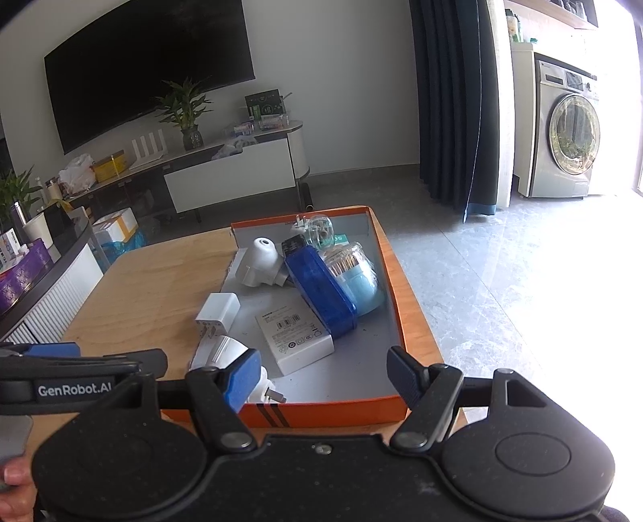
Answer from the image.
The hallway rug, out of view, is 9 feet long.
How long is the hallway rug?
9 feet
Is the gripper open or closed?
It is open
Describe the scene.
A black gripper is over a wooden surface holding an orange-rimmed box of small items, including white plugs, a blue case and a small white box. Behind it is a living room with a wall-mounted TV, a long low cabinet and a potted plant. A dark curtain and a front-loading washing machine are on the right, near bright daylight.
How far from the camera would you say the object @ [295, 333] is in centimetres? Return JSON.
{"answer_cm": 29.3}
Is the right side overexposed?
Yes
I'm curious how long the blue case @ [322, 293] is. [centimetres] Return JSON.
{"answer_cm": 9.6}
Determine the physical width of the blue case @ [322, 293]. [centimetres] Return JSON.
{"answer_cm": 3.5}
